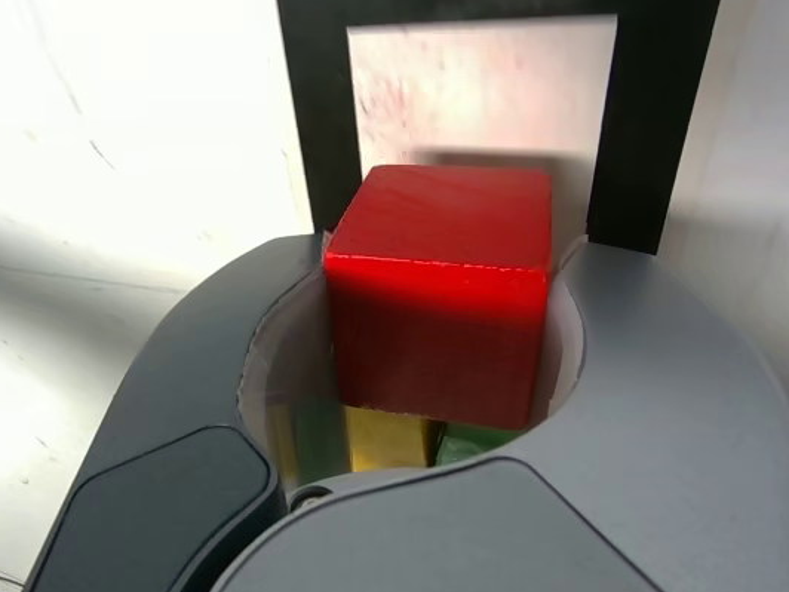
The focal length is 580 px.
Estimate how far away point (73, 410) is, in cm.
31.7
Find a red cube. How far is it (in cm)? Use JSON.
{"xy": [441, 296], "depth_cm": 10.2}
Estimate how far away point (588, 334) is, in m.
0.08
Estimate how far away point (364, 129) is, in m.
0.16
